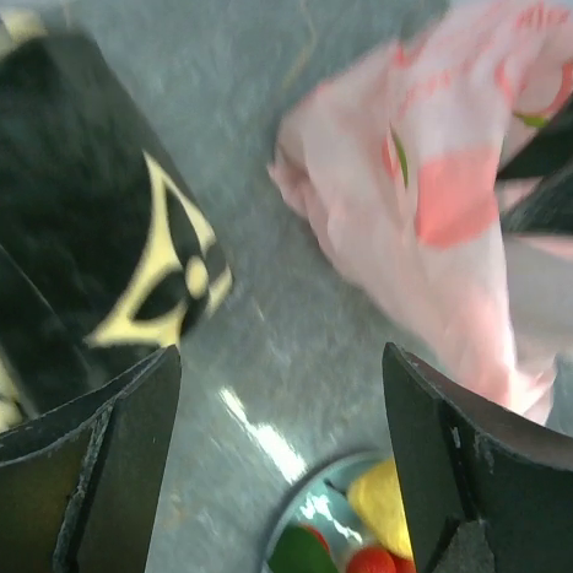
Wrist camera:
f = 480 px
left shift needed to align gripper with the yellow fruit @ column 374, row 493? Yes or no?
no
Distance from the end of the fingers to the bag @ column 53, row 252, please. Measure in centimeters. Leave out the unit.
21.3
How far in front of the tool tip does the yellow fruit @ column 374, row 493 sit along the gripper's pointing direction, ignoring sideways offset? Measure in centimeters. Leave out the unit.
3.8
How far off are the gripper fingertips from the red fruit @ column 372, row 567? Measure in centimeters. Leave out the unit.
28.1
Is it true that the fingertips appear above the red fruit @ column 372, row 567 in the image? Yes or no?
yes
